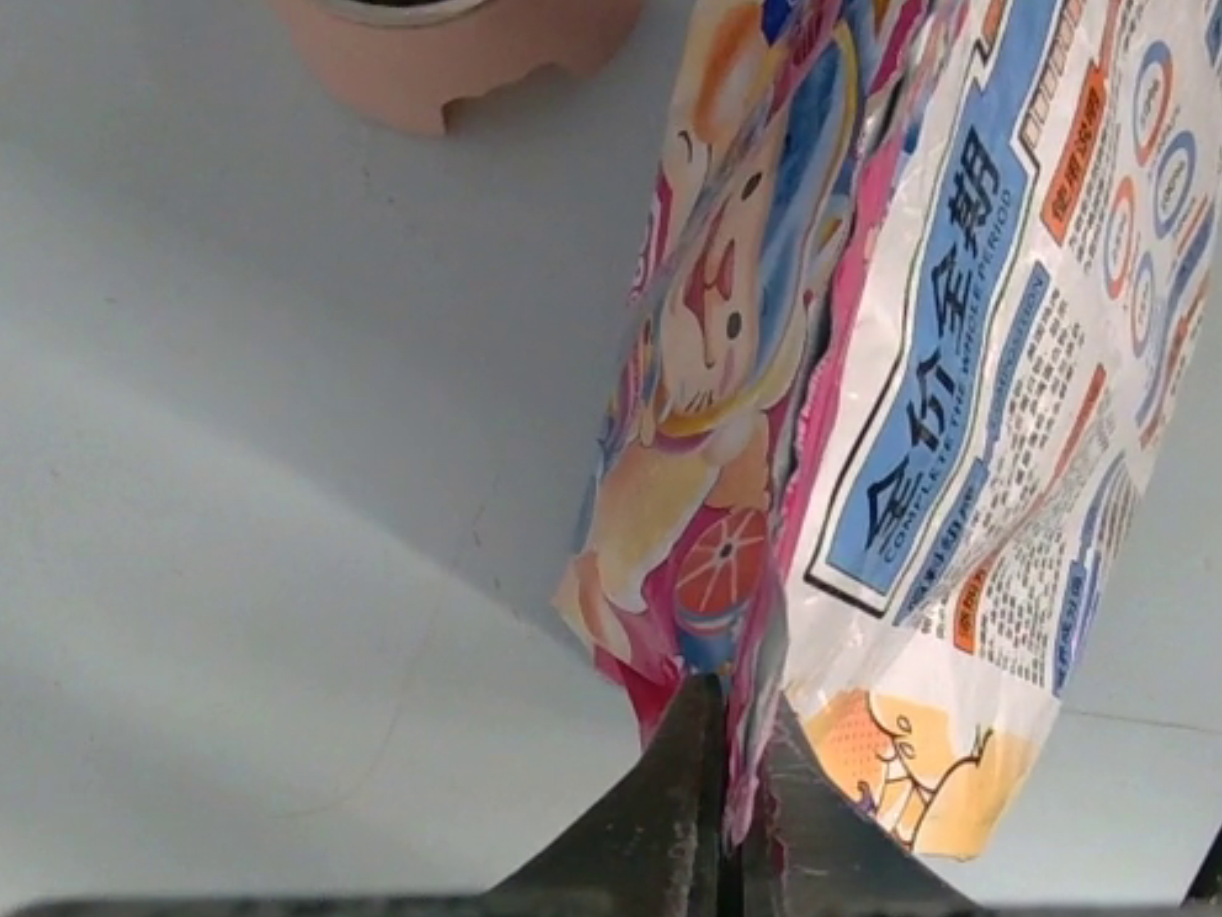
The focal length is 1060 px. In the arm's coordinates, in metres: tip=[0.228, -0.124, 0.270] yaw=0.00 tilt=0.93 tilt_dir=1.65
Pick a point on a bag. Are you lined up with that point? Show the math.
Bag: at (932, 356)
Going straight down, the gripper lands at: (810, 656)
Gap right in the image ≈ 0.029 m
Gap up in the image ≈ 0.051 m
Image right, in the arm's axes = (cos(yaw), sin(yaw)) = (cos(0.00), sin(0.00)) = (1.000, 0.000)
Image up, in the arm's axes = (-sin(yaw), cos(yaw)) = (0.000, 1.000)
Move = gap right × image right + gap up × image up = 0.029 × (1.000, 0.000) + 0.051 × (0.000, 1.000) = (0.029, 0.051) m
Goal = tip + move = (0.228, -0.124) + (0.029, 0.051) = (0.257, -0.073) m
Length of the move = √(0.029² + 0.051²) = 0.059 m
Lined up (within 0.02 m)? 0.059 ≥ 0.02, so no
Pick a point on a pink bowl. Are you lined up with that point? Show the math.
Pink bowl: at (439, 48)
Going straight down, the gripper lands at: (810, 656)
Gap right in the image ≈ -0.134 m
Gap up in the image ≈ 0.225 m
Image right, in the arm's axes = (cos(yaw), sin(yaw)) = (cos(0.00), sin(0.00)) = (1.000, 0.000)
Image up, in the arm's axes = (-sin(yaw), cos(yaw)) = (0.000, 1.000)
Move = gap right × image right + gap up × image up = -0.134 × (1.000, 0.000) + 0.225 × (0.000, 1.000) = (-0.134, 0.225) m
Goal = tip + move = (0.228, -0.124) + (-0.134, 0.225) = (0.094, 0.101) m
Length of the move = √((-0.134)² + 0.225²) = 0.262 m
Lined up (within 0.02 m)? 0.262 ≥ 0.02, so no
